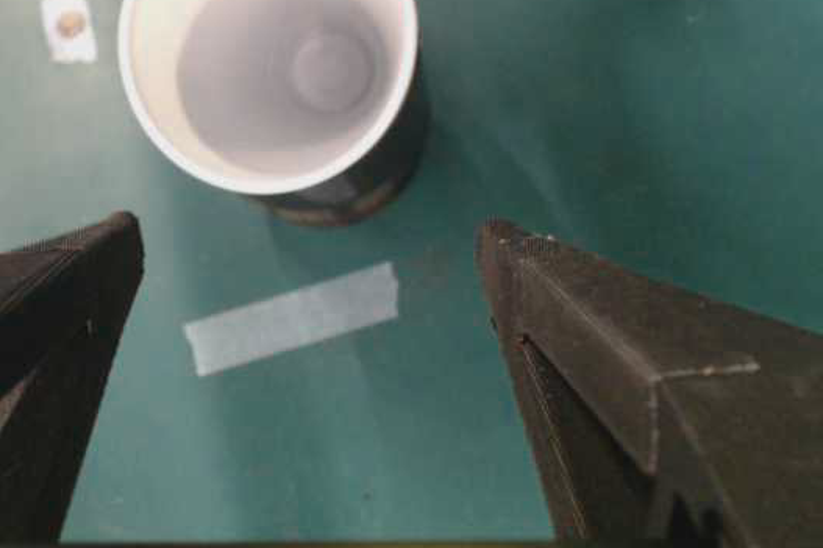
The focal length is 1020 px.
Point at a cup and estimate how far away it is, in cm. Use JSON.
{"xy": [269, 39], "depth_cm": 32.4}
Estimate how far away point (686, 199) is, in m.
0.316
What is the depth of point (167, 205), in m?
0.349
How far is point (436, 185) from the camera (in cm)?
33.3
